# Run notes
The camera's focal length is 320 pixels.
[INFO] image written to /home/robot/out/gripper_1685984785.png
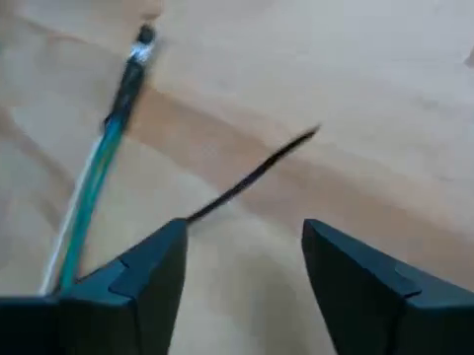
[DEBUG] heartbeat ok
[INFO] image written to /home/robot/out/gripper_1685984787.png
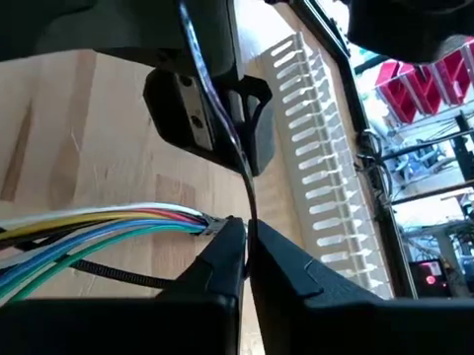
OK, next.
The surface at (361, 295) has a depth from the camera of 58 mm.
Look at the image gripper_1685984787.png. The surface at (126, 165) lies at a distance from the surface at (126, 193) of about 16 mm.
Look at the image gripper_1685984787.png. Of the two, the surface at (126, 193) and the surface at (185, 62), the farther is the surface at (126, 193).
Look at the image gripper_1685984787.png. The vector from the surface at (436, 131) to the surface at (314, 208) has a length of 3813 mm.
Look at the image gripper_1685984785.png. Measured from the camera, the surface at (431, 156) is 114 mm away.
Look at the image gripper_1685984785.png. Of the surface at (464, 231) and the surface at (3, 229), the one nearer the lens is the surface at (464, 231).
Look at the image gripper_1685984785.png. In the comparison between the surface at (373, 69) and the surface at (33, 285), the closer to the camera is the surface at (373, 69).
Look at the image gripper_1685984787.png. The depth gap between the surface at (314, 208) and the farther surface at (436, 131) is 3190 mm.
